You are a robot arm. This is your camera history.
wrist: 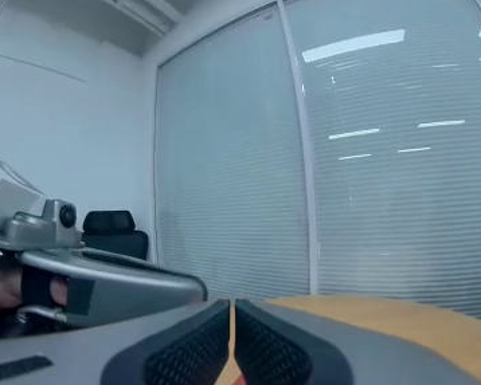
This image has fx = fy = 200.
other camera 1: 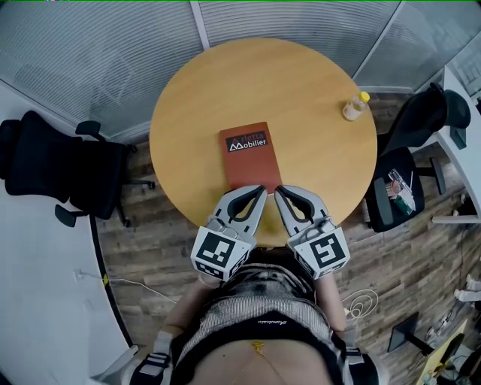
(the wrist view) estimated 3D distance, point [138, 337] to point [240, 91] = 121.3 centimeters.
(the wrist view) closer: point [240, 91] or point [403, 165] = Point [403, 165].
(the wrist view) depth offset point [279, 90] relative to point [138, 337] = 92.4 centimeters.
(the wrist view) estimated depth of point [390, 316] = 52.8 centimeters.
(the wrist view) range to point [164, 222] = 132.8 centimeters.
